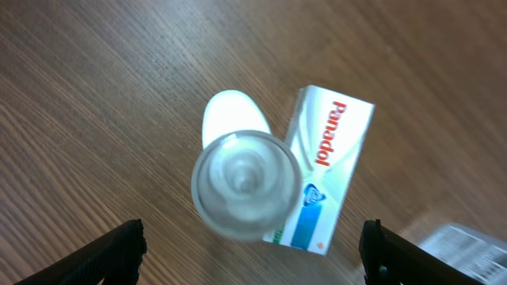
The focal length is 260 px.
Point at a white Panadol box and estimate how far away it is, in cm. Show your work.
Position in the image: (331, 117)
Opposite edges: (289, 245), (339, 93)
Span in pixels = sqrt((339 - 289)^2 + (245 - 93)^2) = 160 px
Real span: about 11.8 cm
Depth = focal length * real span / span in pixels = 260 * 11.8 / 160 = 19.2 cm
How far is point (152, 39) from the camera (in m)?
0.197
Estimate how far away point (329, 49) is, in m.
0.208
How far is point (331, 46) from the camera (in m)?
0.208
